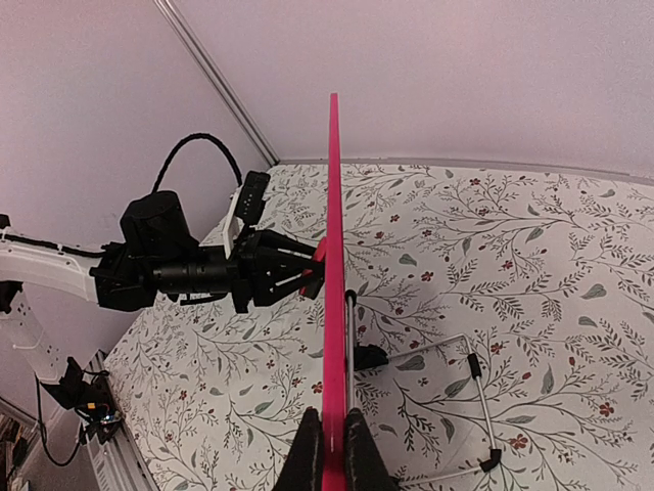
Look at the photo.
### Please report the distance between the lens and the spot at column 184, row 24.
Roughly 728 mm.

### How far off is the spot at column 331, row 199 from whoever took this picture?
The camera is 163 mm from the spot at column 331, row 199.

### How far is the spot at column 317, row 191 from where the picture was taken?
I'd say 737 mm.

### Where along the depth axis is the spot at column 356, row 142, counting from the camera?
741 mm from the camera.

